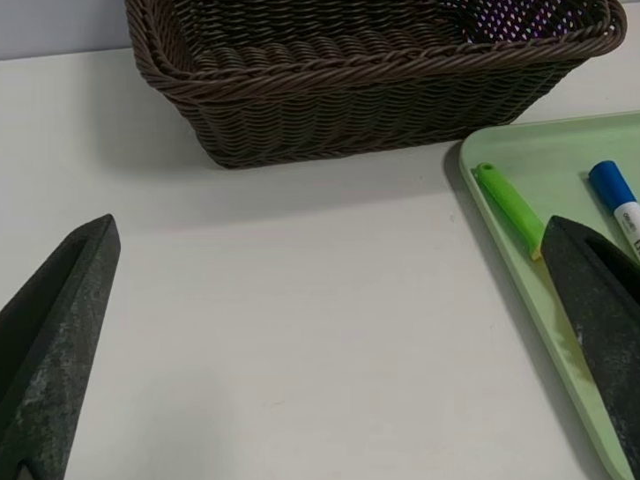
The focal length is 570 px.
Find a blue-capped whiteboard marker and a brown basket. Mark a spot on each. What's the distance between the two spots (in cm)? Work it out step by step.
Blue-capped whiteboard marker: at (607, 180), depth ≈ 37.1 cm
Brown basket: at (357, 61), depth ≈ 31.0 cm
Difference in the image plane ≈ 18.3 cm
Depth difference = 37.1 - 31.0 = 6.1 cm
Straight-line distance = sqrt(difference in the image plane^2 + depth difference^2) = sqrt(18.3^2 + 6.1^2) = 19.3 cm
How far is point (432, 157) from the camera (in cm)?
40.6
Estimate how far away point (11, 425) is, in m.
0.070
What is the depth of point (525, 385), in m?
0.305
